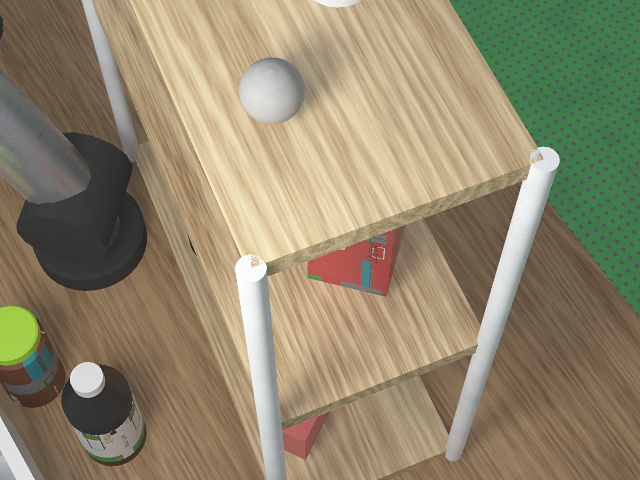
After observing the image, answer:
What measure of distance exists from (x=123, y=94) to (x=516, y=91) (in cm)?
116.1

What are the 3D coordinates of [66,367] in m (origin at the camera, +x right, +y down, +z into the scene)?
(-0.271, 0.136, 1.244)

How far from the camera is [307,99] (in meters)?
0.721

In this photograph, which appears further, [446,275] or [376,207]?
[446,275]

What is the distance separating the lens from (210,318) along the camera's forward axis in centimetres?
125.1

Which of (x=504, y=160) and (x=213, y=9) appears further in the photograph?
(x=213, y=9)

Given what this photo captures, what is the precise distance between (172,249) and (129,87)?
0.275 metres

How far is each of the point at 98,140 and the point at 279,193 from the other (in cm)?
56.7

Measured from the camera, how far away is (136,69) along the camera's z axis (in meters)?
1.070

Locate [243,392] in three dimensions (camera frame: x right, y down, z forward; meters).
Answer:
(-0.080, 0.159, 1.211)

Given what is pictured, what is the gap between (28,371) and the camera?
44.84 inches

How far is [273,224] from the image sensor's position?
679 millimetres

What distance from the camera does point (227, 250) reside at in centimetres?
98.1

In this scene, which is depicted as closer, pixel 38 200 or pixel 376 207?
pixel 376 207

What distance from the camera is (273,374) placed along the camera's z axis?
79.6cm

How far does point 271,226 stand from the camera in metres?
0.678

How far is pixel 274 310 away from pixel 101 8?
358 mm

